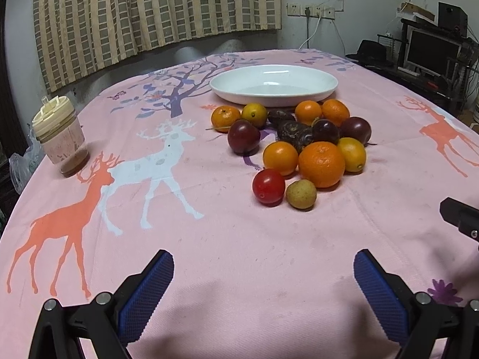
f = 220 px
If your gaze crosses the photo side to side and lands on the monitor earlier than the tomato at x=269, y=185, which edge is it heading toward, right or left?
A) left
B) right
A
Does the monitor lie within pixel columns 0 to width / 2?
A) yes
B) no
B
If the tomato at x=269, y=185 and the monitor swapped places, would the tomato at x=269, y=185 look bigger to the camera afterward?
A) no
B) yes
A
A helper must lay a rope straight from the camera to one object. Which requires the shortest rope, the monitor or the tomato at x=269, y=185?
A) the tomato
B) the monitor
A
